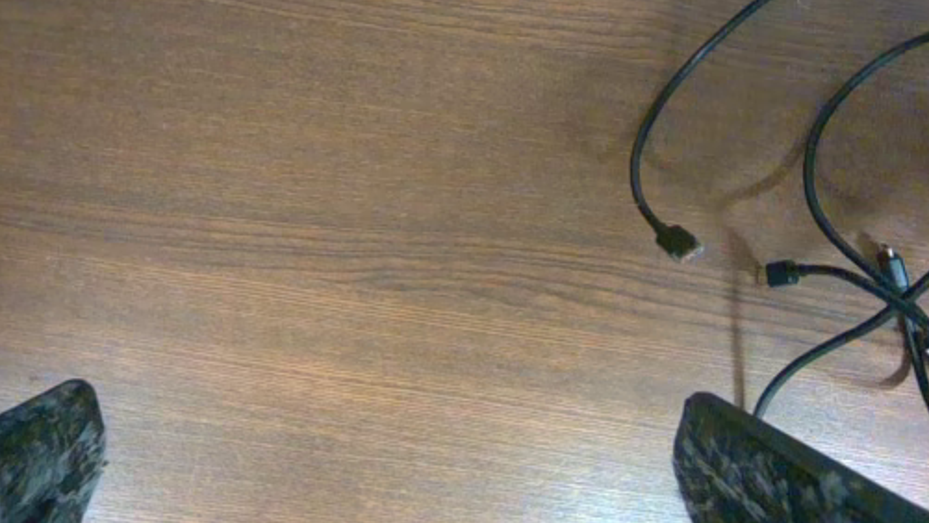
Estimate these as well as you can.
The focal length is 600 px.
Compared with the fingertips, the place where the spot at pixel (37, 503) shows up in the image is lower.
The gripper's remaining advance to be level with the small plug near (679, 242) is 26.5 cm.
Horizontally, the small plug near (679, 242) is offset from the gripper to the right.
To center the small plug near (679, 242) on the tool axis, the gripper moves 17.7 cm to the right and 11.7 cm down.
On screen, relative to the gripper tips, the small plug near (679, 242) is higher.
